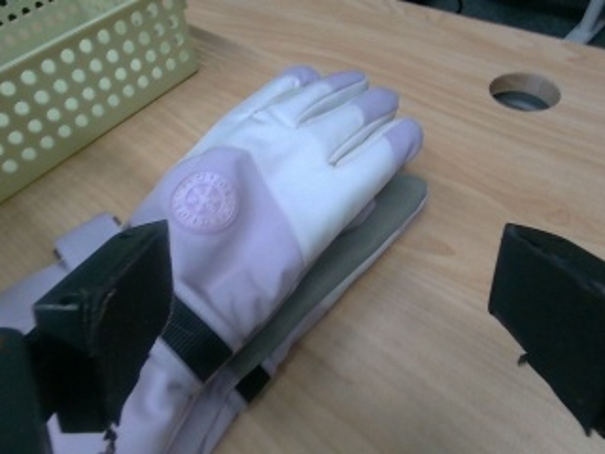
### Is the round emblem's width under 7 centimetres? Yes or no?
yes

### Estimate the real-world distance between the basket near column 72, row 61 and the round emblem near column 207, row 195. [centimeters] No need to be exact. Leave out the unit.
19

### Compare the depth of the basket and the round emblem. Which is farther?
basket

